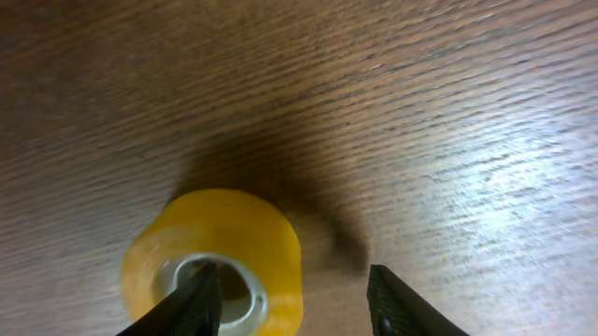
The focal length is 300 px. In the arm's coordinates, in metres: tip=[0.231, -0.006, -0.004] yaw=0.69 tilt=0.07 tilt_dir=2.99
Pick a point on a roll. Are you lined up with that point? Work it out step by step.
Roll: at (224, 257)
Spot straight below the gripper: (295, 278)
Error right in the picture ≈ -0.018 m
Error up in the picture ≈ 0.016 m
Picture right, in the arm's axes = (cos(yaw), sin(yaw)) = (cos(0.69), sin(0.69)) = (0.771, 0.637)
Picture up, in the arm's axes = (-sin(yaw), cos(yaw)) = (-0.637, 0.771)
Move = error right · picture right + error up · picture up = -0.018 · (0.771, 0.637) + 0.016 · (-0.637, 0.771) = (-0.024, 0.001) m
New position = tip + move = (0.231, -0.006) + (-0.024, 0.001) = (0.207, -0.005) m
Distance to move = √((-0.024)² + 0.001²) = 0.024 m
Lined up (within 0.02 m)? 0.024 ≥ 0.02, so no
